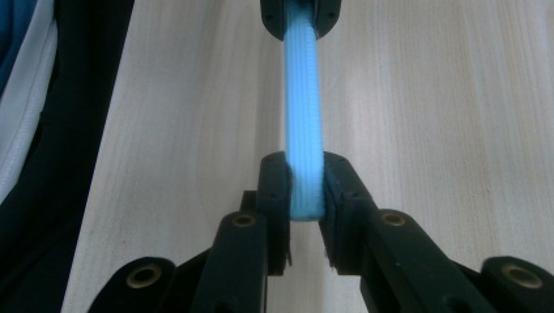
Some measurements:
What distance separates the ribbed strip at (303, 176) from the camera?
8.7 cm.
What distance separates point (301, 150) from the camera?
8.8 cm.
What distance separates point (89, 103) from the camera?
16.1 cm.
What distance separates point (309, 239) from the camera?
12.7 cm.
What distance separates point (124, 161) from the camera?
13.8 cm.
What distance separates point (131, 65) from the camera?
15.1 cm.
What's the camera depth reading for point (183, 180)?
13.6 cm.
